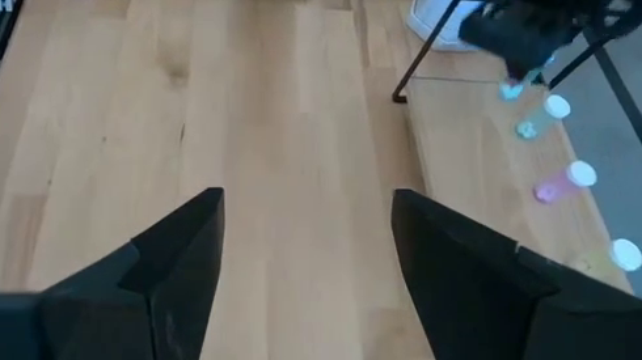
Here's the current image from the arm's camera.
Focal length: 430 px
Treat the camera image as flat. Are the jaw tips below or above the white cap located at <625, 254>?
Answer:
above
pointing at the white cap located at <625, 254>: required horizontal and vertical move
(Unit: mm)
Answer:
318 right / 184 down
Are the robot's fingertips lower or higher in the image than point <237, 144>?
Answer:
lower
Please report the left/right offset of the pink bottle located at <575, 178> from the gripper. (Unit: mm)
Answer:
299 right
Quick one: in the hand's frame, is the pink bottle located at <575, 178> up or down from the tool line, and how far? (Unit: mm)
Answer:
135 down
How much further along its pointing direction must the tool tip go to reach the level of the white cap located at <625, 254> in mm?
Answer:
227
